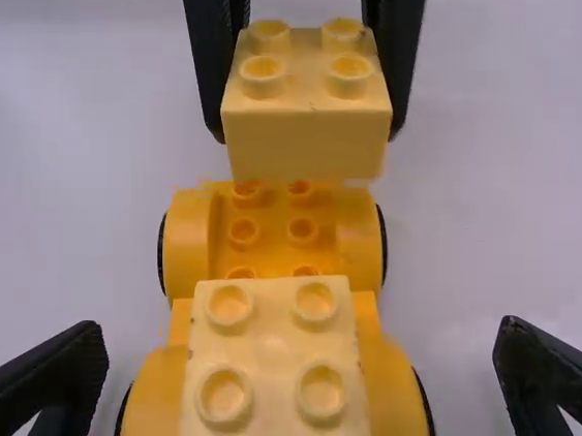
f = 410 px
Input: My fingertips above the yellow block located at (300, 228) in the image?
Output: No.
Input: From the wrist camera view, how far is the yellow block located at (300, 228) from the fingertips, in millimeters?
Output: The yellow block located at (300, 228) sits 31 mm from the gripper's fingertips.
